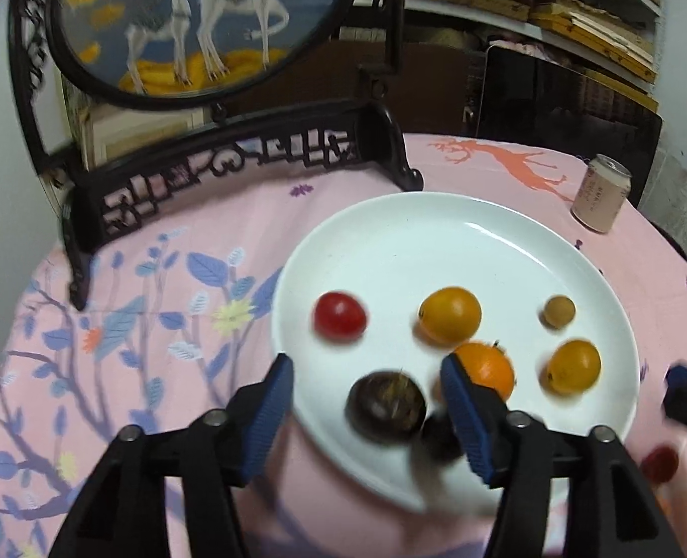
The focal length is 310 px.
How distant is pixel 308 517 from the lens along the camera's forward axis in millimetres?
120

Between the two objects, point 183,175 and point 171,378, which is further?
point 183,175

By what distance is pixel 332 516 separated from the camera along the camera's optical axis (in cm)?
12.1

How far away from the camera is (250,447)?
0.236 ft

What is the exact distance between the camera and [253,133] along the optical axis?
278mm

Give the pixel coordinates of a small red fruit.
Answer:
(659,465)

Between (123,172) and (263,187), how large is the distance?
0.531 feet

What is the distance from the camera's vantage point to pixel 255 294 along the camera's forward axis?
0.223 metres

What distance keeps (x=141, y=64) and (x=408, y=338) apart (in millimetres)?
314

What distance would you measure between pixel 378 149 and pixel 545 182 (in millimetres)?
263

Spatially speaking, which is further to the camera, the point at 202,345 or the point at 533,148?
the point at 533,148

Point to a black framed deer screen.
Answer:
[205,25]

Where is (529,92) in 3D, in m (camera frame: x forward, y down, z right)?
(0.756, -0.631, 0.608)

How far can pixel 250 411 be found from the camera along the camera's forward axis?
8.4cm

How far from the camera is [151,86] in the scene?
0.636ft

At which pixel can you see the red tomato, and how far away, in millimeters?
(338, 315), 172 millimeters

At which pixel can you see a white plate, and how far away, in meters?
(416, 231), 0.258 meters

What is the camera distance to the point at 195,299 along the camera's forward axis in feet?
0.714

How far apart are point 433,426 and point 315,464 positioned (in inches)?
2.56

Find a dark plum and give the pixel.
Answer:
[386, 406]

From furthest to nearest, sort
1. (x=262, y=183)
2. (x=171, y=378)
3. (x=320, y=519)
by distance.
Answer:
(x=262, y=183), (x=171, y=378), (x=320, y=519)

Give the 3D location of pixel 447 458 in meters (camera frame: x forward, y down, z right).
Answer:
(0.122, 0.086, 0.048)
